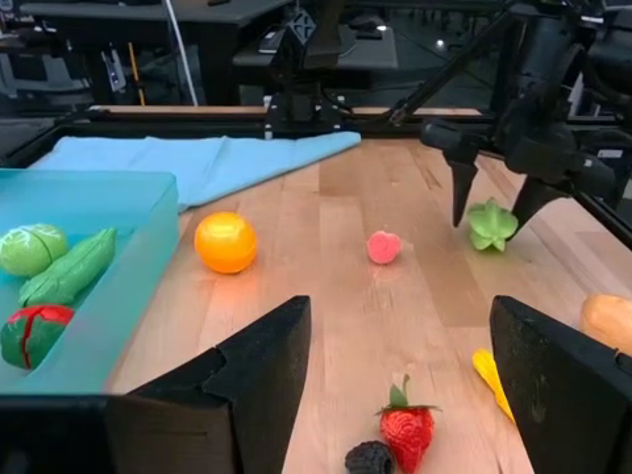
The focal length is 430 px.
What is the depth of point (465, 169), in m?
0.411
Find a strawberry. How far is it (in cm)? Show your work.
Pixel: (406, 420)
Endpoints: (387, 442), (429, 406)
Size in the image = √((429 − 387)² + (442 − 406)²) = 55 px
Physical size ≈ 3.1 cm
Depth = focal length × physical size / size in the image = 430 × 3.1 / 55 = 24.2 cm
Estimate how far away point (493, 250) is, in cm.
44.2
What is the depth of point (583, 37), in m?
0.357
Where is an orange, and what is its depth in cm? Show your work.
Pixel: (224, 237)
Endpoints: (195, 242), (257, 242)
Size in the image = 257 − 195 = 62 px
Physical size ≈ 5.3 cm
Depth = focal length × physical size / size in the image = 430 × 5.3 / 62 = 36.8 cm
